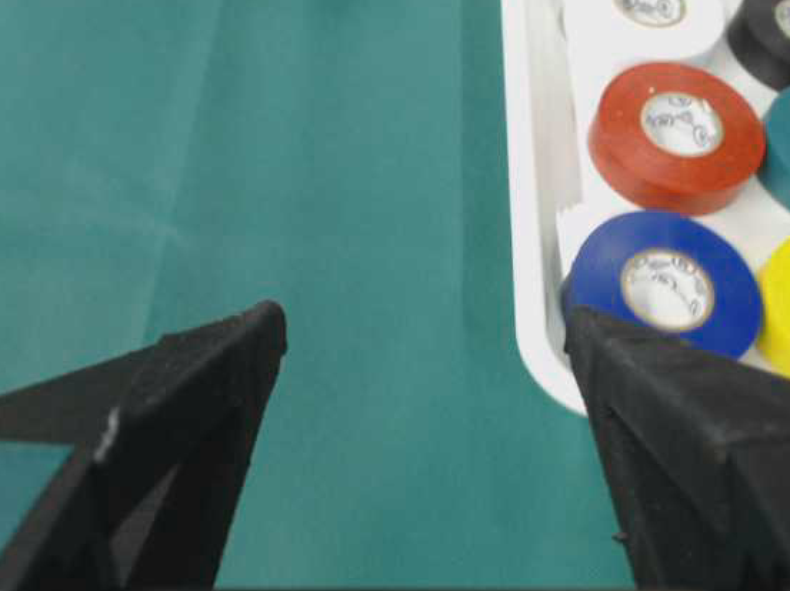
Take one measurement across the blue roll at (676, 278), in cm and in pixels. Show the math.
Actual size: about 7.2 cm
Edge pixels: (579, 255), (760, 299)
Apparent size = sqrt((760 - 579)^2 + (299 - 255)^2) = 186 px
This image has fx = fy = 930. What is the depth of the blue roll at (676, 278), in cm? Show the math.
Depth = focal length * actual size / apparent size = 930 * 7.2 / 186 = 36.0 cm
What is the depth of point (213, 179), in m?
0.38
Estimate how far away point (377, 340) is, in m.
0.35
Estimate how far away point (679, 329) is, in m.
0.35
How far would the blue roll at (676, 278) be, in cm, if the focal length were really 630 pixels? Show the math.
Depth = focal length * actual size / apparent size = 630 * 7.2 / 186 = 24.4 cm
